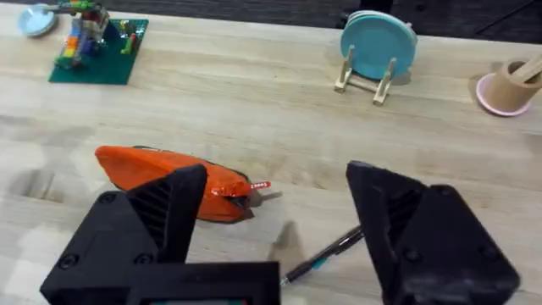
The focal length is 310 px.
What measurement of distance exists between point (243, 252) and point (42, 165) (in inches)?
15.02

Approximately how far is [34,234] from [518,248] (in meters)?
0.702

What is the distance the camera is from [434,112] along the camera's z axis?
0.501 metres

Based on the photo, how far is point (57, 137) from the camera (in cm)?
54.8

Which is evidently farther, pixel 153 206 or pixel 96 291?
pixel 153 206

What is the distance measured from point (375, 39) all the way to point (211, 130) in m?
0.298

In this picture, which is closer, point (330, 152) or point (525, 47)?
point (330, 152)

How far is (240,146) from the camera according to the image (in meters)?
0.507

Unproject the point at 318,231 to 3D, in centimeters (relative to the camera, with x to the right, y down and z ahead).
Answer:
(6.2, 12.0, 44.3)

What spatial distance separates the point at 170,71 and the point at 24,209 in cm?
33.1

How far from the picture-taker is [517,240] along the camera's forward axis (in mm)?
414

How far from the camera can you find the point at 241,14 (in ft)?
5.996

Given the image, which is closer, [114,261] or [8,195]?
[114,261]

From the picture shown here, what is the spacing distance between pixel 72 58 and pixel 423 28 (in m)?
1.645

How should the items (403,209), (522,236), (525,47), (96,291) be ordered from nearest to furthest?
(96,291) < (403,209) < (522,236) < (525,47)

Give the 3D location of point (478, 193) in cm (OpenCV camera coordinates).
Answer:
(29.2, 6.6, 44.4)

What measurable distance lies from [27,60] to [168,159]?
466mm

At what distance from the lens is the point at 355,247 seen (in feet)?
1.410

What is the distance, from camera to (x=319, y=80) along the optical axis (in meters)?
0.545

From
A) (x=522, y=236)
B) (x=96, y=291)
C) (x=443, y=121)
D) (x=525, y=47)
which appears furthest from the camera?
(x=525, y=47)

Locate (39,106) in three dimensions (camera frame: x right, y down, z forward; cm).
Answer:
(-44.0, -7.8, 57.9)

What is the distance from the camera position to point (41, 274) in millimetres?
457

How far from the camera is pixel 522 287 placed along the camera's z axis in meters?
0.392
